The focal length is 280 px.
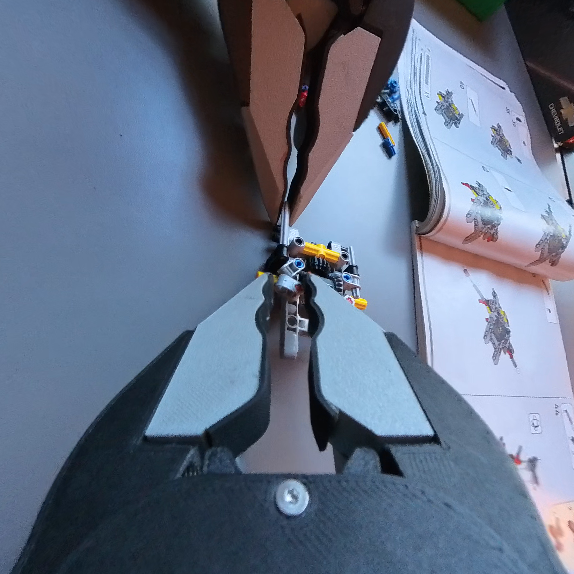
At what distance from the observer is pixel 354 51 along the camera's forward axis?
14.4cm

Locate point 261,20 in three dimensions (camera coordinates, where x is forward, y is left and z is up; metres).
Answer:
(0.130, 0.011, 0.114)

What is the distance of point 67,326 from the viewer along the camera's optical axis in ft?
0.426

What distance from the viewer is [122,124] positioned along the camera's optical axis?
0.167 m

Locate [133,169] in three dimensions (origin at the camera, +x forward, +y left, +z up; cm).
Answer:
(16.2, 8.5, 6.4)

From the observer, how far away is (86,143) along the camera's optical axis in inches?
6.15

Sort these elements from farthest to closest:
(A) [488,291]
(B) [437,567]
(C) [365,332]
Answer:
(A) [488,291] → (C) [365,332] → (B) [437,567]

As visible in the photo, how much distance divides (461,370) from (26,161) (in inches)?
11.81

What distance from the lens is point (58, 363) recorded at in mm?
125

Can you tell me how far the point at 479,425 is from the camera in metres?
0.064

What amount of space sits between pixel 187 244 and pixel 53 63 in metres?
0.118

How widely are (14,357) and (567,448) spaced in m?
0.403

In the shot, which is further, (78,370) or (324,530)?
(78,370)

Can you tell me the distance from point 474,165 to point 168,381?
311 millimetres

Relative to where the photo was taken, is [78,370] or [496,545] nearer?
[496,545]

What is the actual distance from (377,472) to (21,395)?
0.472 feet

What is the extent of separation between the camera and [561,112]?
389mm

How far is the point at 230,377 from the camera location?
77 millimetres

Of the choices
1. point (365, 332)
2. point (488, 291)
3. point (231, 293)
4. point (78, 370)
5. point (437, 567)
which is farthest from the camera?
point (488, 291)

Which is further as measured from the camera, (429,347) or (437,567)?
(429,347)

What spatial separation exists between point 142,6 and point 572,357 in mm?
475

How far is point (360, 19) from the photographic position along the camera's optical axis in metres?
0.143

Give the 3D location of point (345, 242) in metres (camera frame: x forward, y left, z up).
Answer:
(0.209, -0.044, 0.031)
